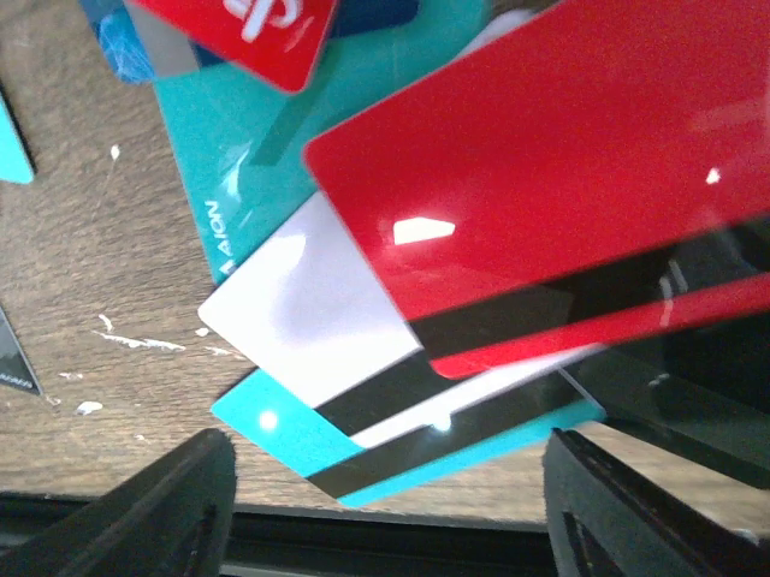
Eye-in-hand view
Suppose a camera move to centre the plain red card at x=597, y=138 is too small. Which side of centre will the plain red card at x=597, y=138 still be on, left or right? Right.
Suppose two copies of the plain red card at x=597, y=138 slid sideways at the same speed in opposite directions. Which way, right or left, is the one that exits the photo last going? Left.
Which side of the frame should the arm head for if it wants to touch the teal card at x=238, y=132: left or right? Left.
